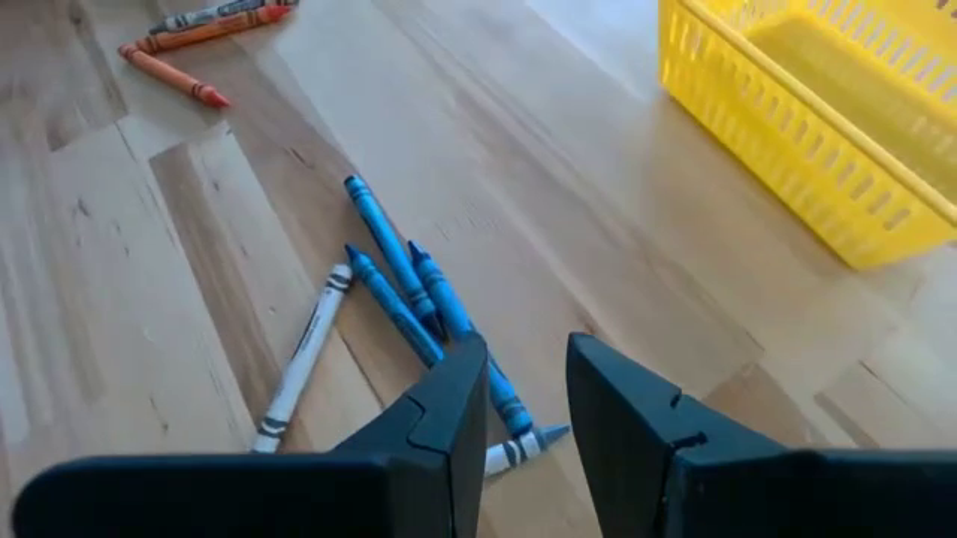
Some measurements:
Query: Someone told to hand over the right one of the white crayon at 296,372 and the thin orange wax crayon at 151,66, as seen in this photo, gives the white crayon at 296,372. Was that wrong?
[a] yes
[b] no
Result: b
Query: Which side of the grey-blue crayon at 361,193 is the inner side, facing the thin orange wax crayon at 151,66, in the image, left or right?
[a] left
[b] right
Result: a
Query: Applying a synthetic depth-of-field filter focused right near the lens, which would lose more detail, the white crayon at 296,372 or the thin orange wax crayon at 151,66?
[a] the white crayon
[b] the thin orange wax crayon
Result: b
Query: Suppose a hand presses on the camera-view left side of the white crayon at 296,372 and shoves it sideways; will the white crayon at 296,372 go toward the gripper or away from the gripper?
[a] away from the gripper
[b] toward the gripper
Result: b
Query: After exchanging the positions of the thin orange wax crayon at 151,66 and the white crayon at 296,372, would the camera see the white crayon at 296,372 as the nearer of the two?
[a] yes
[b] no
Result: b
